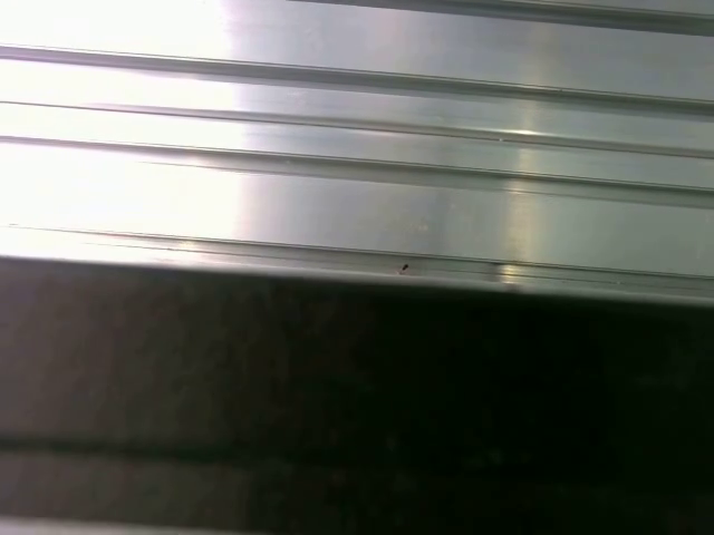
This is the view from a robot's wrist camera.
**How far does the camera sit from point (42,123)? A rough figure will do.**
about 19 centimeters

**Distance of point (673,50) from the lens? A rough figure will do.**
about 19 centimeters

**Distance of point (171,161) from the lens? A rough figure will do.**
about 19 centimeters

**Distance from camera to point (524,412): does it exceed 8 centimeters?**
yes

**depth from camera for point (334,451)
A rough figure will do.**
about 17 centimeters

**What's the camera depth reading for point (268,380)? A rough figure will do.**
about 17 centimeters

